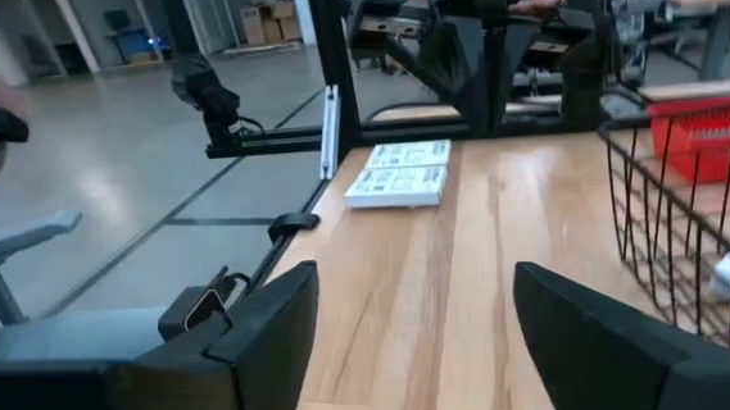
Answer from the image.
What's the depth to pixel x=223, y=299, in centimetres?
By my estimate, pixel x=223, y=299 is 36.8 centimetres from the camera.
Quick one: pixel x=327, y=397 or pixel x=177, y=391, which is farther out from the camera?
Comparing pixel x=177, y=391 with pixel x=327, y=397, the object at greater depth is pixel x=327, y=397.
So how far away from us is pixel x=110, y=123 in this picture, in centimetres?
The distance between the lens and pixel x=110, y=123 is 467.0 centimetres.
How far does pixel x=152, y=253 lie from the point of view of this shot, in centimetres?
Pixel x=152, y=253 has a depth from the camera of 216.1 centimetres.
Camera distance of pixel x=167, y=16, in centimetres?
The distance between the lens and pixel x=167, y=16 is 68.2 centimetres.
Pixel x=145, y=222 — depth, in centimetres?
The range from the camera to pixel x=145, y=222 is 248.9 centimetres.
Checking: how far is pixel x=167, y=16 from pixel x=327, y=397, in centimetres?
The distance from pixel x=167, y=16 to pixel x=327, y=397 is 65.9 centimetres.
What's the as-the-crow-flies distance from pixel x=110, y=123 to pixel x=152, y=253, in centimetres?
The straight-line distance between pixel x=110, y=123 and pixel x=152, y=253 is 325.6 centimetres.
